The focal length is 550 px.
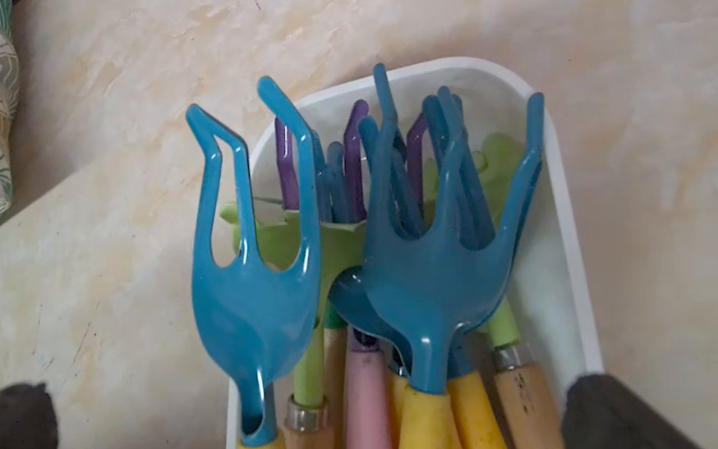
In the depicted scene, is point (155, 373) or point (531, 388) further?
point (155, 373)

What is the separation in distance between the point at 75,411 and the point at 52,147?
0.227 m

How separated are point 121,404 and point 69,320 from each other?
86 millimetres

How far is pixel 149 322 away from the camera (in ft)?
1.302

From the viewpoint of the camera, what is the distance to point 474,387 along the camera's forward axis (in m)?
0.261

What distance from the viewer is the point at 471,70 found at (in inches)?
10.69

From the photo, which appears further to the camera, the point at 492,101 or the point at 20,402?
the point at 492,101

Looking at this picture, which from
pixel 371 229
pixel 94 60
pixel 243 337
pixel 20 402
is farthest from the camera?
pixel 94 60

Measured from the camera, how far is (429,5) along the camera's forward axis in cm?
36.5

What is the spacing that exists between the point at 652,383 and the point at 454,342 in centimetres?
9.3

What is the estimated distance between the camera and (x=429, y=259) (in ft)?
0.777

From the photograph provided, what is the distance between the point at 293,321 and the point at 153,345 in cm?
23.5

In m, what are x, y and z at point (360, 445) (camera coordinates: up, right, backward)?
(-0.087, -0.001, -0.263)

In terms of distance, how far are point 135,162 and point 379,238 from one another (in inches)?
11.56

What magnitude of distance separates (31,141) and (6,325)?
0.164 metres

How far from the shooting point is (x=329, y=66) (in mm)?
387

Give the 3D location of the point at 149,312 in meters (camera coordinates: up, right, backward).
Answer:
(-0.057, -0.151, -0.399)

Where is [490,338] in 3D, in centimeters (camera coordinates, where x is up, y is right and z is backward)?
(-4.7, 6.0, -28.4)

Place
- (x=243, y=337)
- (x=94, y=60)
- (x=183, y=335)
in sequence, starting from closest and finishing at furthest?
(x=243, y=337) < (x=183, y=335) < (x=94, y=60)

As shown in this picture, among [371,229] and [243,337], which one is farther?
[371,229]

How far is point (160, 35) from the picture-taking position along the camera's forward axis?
0.472 metres

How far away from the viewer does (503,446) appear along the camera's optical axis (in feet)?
0.847

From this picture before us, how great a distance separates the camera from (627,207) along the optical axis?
0.292 meters
